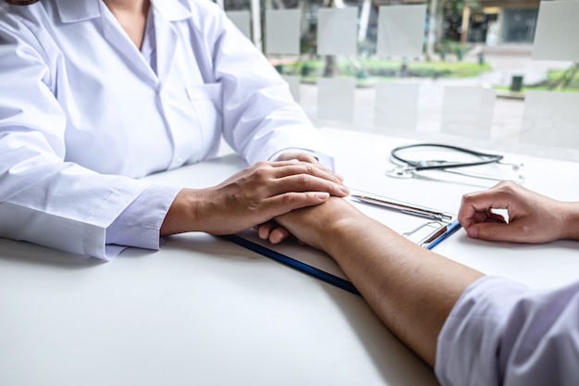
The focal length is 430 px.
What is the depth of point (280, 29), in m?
1.500
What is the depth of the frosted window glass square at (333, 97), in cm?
143.8
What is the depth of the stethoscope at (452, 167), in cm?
89.7
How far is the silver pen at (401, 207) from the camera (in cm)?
70.4
